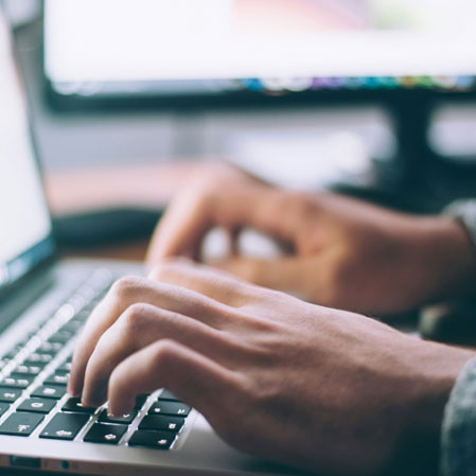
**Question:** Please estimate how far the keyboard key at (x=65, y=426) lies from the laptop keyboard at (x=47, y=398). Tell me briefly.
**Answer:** The distance is about 1.1 in.

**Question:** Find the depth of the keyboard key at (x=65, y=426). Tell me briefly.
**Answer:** Approximately 18.2 in.

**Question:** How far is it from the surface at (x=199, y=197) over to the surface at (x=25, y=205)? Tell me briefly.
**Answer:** That's roughly 4.3 in.

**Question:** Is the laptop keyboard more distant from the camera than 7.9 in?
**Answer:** yes

